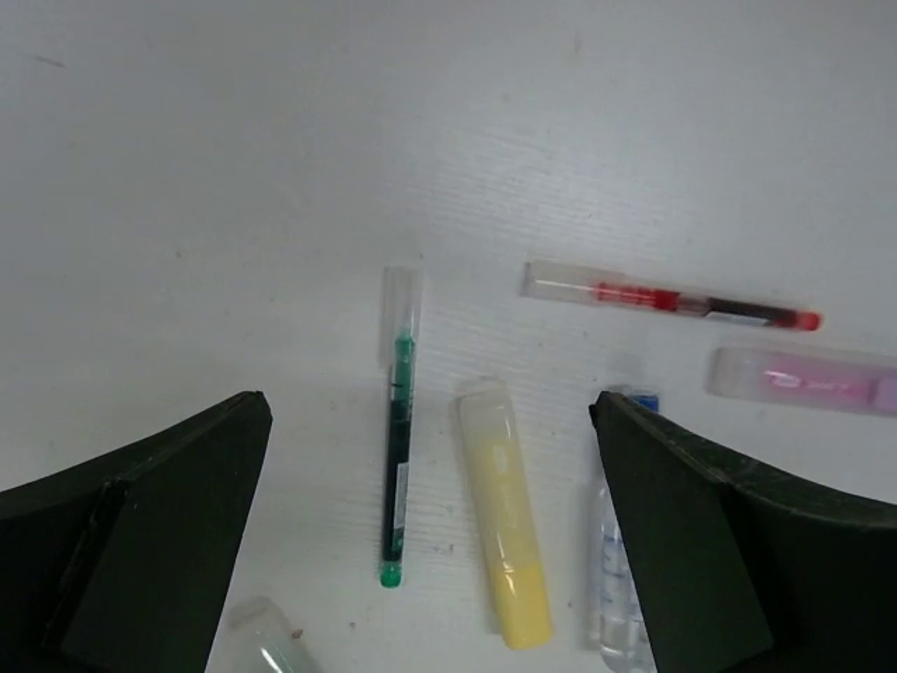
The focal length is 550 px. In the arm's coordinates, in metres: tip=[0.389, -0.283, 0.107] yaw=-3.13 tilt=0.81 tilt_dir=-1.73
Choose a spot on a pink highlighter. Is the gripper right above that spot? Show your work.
Pink highlighter: at (827, 379)
Going straight down, the gripper lands at: (406, 364)
Gap right in the image ≈ 0.197 m
Gap up in the image ≈ -0.012 m
Image right, in the arm's axes = (cos(yaw), sin(yaw)) = (cos(-3.13), sin(-3.13)) = (-1.000, -0.012)
Image up, in the arm's axes = (-sin(yaw), cos(yaw)) = (0.012, -1.000)
Move = gap right × image right + gap up × image up = 0.197 × (-1.000, -0.012) + (-0.012) × (0.012, -1.000) = (-0.197, 0.010) m
Target = tip + move = (0.389, -0.283) + (-0.197, 0.010) = (0.192, -0.273) m
Length of the move = √((-0.197)² + 0.010²) = 0.197 m
Lined up (within 0.02 m)? 0.197 ≥ 0.02, so no
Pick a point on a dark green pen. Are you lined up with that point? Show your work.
Dark green pen: at (402, 281)
Going straight down, the gripper lands at: (406, 364)
Gap right in the image ≈ -0.001 m
Gap up in the image ≈ 0.035 m
Image right, in the arm's axes = (cos(yaw), sin(yaw)) = (cos(-3.13), sin(-3.13)) = (-1.000, -0.012)
Image up, in the arm's axes = (-sin(yaw), cos(yaw)) = (0.012, -1.000)
Move = gap right × image right + gap up × image up = -0.001 × (-1.000, -0.012) + 0.035 × (0.012, -1.000) = (0.001, -0.035) m
Target = tip + move = (0.389, -0.283) + (0.001, -0.035) = (0.390, -0.318) m
Length of the move = √(0.001² + (-0.035)²) = 0.035 m
Lined up (within 0.02 m)? 0.035 ≥ 0.02, so no
